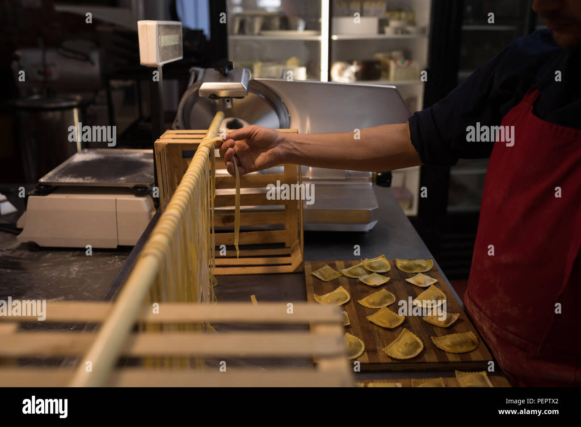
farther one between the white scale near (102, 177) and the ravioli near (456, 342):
white scale
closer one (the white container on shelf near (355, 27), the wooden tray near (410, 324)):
wooden tray
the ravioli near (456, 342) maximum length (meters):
0.09
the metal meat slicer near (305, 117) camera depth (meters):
1.94
